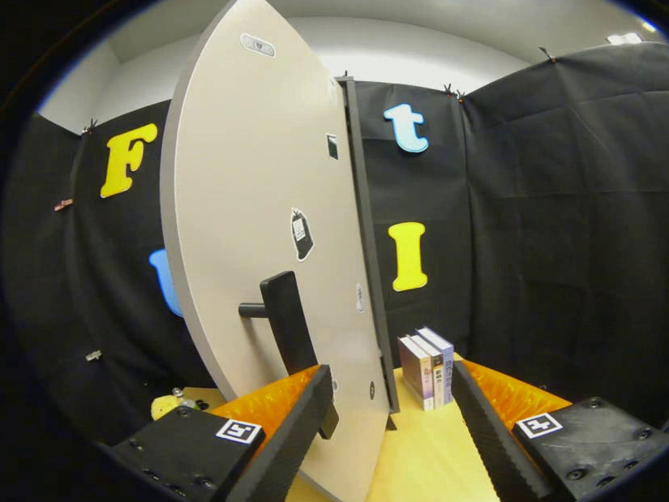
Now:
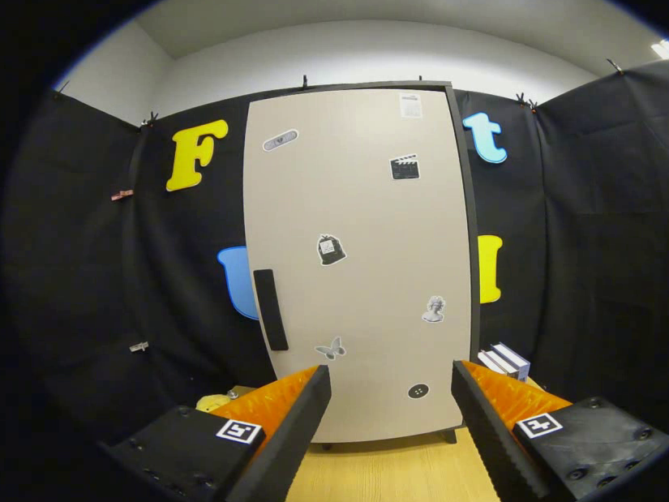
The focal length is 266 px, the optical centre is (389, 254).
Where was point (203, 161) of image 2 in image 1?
[134, 166]
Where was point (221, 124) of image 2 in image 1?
[151, 128]
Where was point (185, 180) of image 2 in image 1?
[117, 186]
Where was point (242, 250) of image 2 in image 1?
[169, 251]
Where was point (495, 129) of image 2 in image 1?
[418, 119]
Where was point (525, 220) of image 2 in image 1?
[448, 207]
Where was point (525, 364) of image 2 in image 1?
[448, 347]
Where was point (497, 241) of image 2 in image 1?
[419, 227]
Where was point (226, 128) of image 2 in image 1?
[155, 132]
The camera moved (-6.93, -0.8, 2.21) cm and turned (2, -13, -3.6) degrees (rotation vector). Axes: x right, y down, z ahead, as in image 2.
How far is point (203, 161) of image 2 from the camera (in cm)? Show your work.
Match in image 1: (134, 166)
Lens distortion: too large to triangulate
Depth ≈ 71.3 cm
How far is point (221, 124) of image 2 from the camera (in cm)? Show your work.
Match in image 1: (151, 128)
Lens distortion: too large to triangulate
Depth ≈ 71.4 cm
